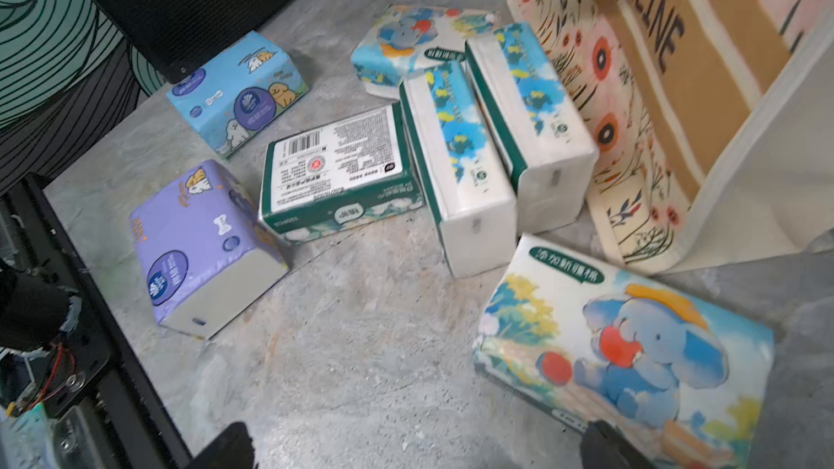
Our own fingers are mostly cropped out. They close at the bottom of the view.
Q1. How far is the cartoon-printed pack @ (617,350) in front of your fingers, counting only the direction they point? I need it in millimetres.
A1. 98 millimetres along the approach axis.

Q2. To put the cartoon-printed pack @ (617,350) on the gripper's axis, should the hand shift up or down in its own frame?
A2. It's down.

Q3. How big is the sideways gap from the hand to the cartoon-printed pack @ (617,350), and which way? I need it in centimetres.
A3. Around 12 centimetres right.

